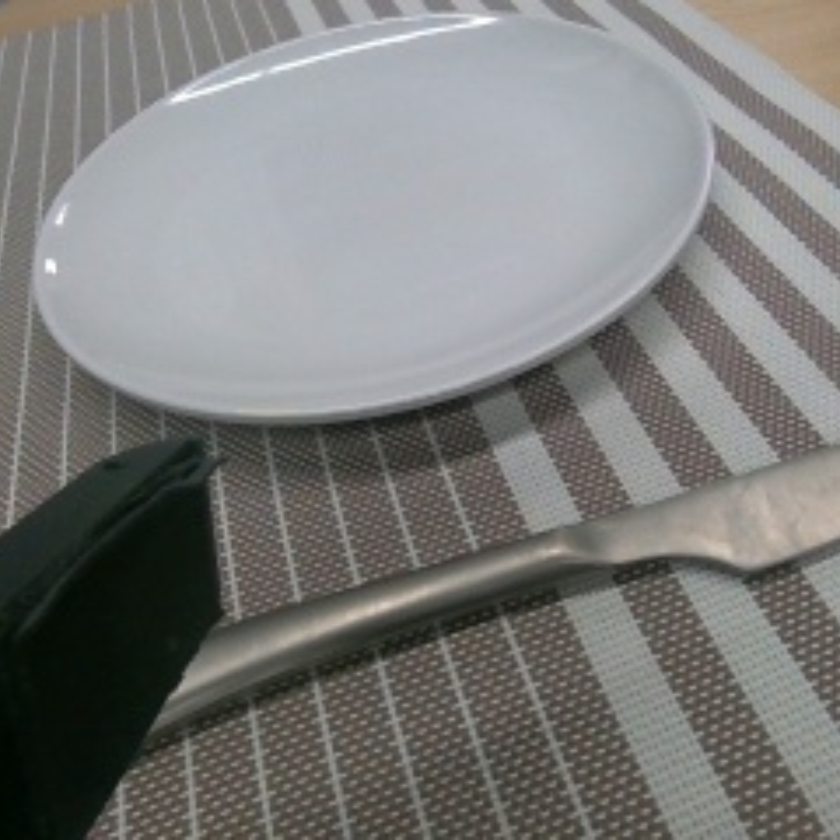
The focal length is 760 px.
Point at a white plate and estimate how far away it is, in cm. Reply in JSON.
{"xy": [400, 201], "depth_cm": 23.7}
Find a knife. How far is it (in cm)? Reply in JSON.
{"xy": [764, 516], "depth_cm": 15.4}
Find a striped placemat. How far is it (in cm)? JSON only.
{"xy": [673, 701], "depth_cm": 13.5}
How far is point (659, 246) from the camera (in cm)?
18.9
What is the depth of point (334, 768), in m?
0.135
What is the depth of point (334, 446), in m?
0.183
